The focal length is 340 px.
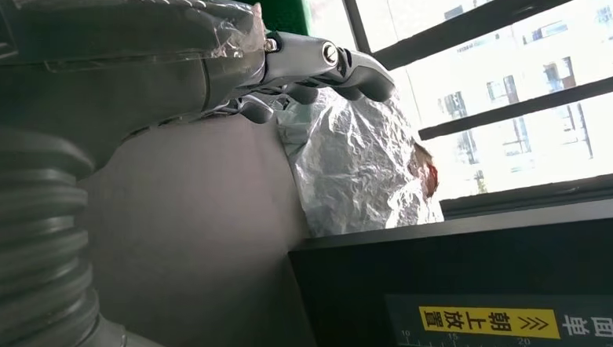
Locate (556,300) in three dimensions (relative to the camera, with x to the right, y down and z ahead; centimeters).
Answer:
(17.6, 9.0, 23.4)

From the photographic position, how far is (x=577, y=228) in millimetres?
219

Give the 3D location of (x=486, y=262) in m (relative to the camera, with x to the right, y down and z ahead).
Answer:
(0.137, 0.068, 0.254)

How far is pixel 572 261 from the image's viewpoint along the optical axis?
0.224 metres

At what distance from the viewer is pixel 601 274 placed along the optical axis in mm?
217

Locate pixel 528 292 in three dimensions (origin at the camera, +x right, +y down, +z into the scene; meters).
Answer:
(0.162, 0.087, 0.242)

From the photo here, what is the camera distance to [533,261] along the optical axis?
237mm

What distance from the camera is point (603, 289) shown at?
0.218m

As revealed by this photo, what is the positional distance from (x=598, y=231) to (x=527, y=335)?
9.4cm

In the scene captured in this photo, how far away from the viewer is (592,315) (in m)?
0.224

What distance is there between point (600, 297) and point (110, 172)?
33.4cm

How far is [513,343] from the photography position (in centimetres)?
25.5

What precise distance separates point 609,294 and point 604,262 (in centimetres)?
2.2

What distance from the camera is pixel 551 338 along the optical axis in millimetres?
240

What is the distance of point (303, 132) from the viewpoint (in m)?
0.406
